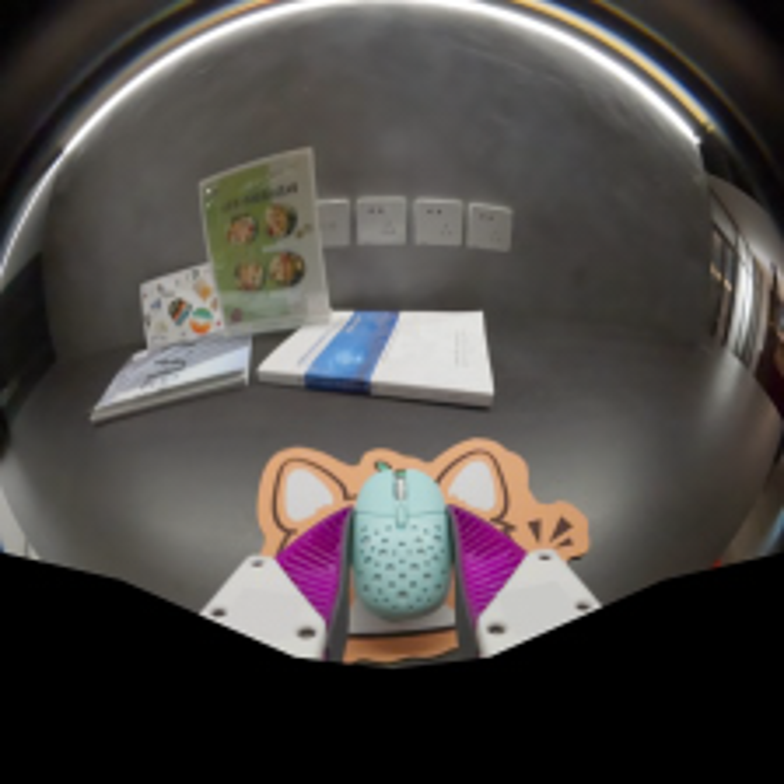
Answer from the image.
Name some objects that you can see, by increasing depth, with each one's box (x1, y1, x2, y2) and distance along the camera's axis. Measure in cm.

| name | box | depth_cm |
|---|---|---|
| orange cat-shaped mouse pad | [259, 441, 588, 665] | 24.5 |
| white booklet | [91, 336, 252, 424] | 38.6 |
| white booklet | [259, 312, 494, 406] | 40.5 |
| white wall socket | [318, 200, 350, 248] | 48.3 |
| white wall socket | [357, 196, 406, 245] | 49.2 |
| white wall socket | [413, 200, 462, 245] | 50.0 |
| white wall socket | [466, 203, 514, 252] | 50.3 |
| white booklet | [140, 266, 224, 350] | 50.5 |

